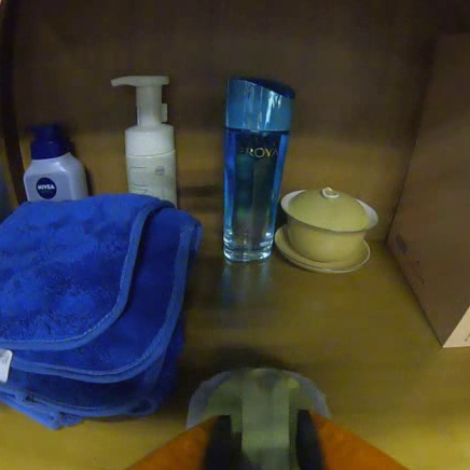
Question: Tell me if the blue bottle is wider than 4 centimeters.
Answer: yep

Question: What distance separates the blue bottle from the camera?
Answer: 24.8 centimeters

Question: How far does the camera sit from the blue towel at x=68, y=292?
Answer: 18.6 centimeters

